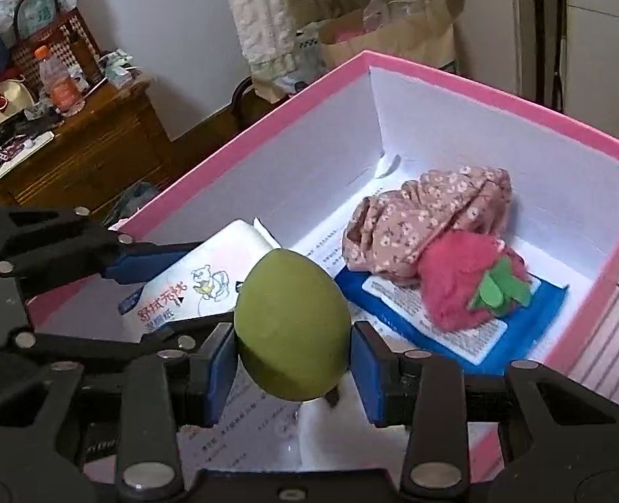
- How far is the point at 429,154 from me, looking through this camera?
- around 0.334 meters
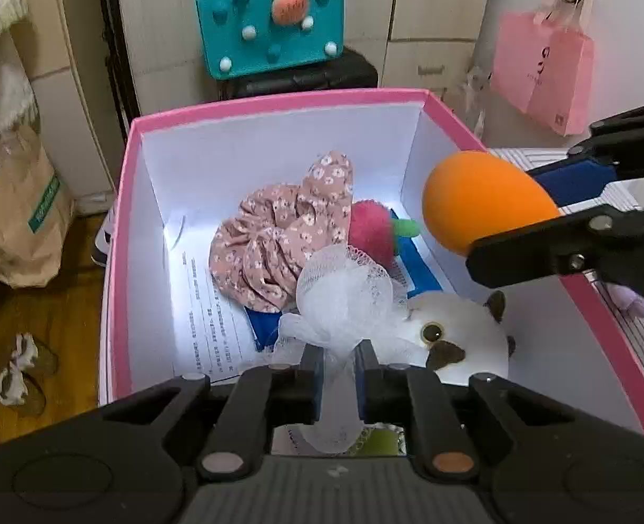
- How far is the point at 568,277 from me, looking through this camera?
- around 0.169 meters
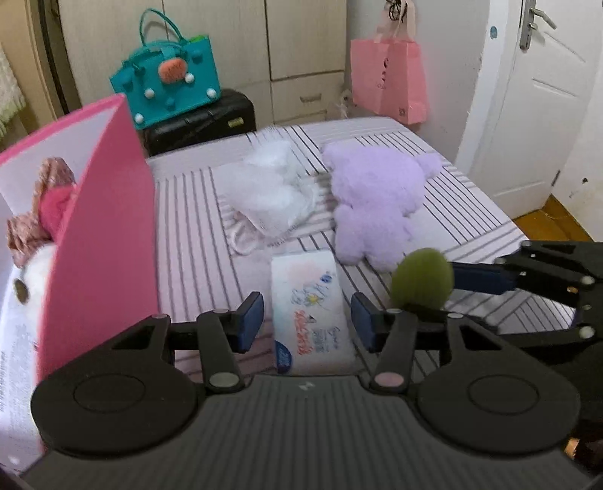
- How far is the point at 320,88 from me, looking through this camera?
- around 1.107 meters
